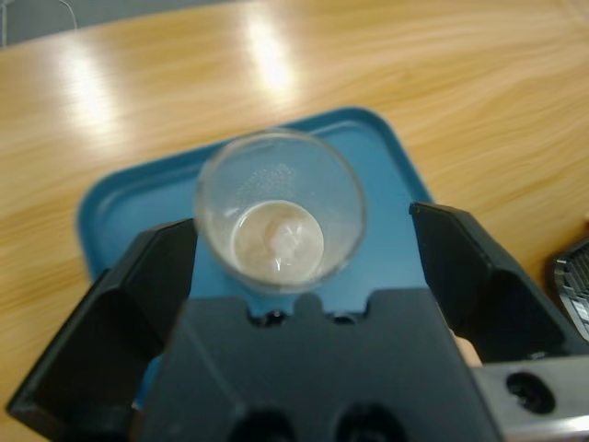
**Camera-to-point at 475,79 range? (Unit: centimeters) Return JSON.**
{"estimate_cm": 26.7}

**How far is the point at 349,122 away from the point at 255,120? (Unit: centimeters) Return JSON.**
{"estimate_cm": 7.7}

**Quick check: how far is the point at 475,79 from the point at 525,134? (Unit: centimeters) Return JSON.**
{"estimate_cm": 7.2}

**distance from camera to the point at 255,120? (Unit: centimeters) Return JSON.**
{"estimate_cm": 21.8}

